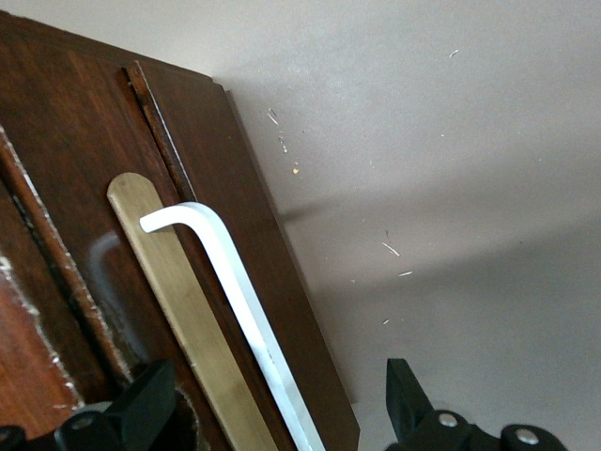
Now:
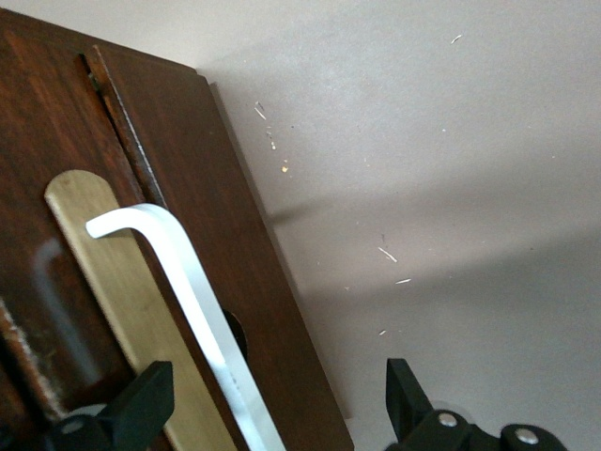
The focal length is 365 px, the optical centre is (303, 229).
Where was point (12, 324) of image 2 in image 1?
[93, 304]
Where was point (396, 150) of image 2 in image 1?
[399, 153]
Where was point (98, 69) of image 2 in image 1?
[138, 82]
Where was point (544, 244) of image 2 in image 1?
[532, 238]
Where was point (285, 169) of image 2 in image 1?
[295, 171]
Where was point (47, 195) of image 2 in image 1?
[109, 195]
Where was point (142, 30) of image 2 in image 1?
[161, 41]
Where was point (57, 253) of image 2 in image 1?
[118, 244]
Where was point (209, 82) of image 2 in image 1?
[225, 89]
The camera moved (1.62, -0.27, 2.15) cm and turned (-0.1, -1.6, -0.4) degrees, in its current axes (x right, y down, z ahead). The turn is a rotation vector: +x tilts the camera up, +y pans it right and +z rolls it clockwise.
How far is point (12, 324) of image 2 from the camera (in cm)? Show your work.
In image 1: (93, 304)
Lens distortion: small
With the camera's turn undone = (93, 304) rotated by (0.1, 1.6, 0.4) degrees = (106, 301)
Disparity in x = 106 - 12 = 94 px
Pixels from centre = 106 - 303 = -197 px
Depth = (focal length * move right - pixels from centre * move ahead) / disparity = (365 * 1.62 - (-197) * 2.15) / 94 = (591.3 - (-423.55)) / 94 = 1014.85 / 94 = 10.8 cm
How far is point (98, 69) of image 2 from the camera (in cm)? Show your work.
In image 1: (138, 82)
Lens distortion: small
With the camera's turn undone = (138, 82) rotated by (0.1, 1.6, 0.4) degrees = (151, 82)
Disparity in x = 151 - 98 = 53 px
Pixels from centre = 151 - 303 = -152 px
Depth = (focal length * move right - pixels from centre * move ahead) / disparity = (365 * 1.62 - (-152) * 2.15) / 53 = (591.3 - (-326.8)) / 53 = 918.1 / 53 = 17.3 cm
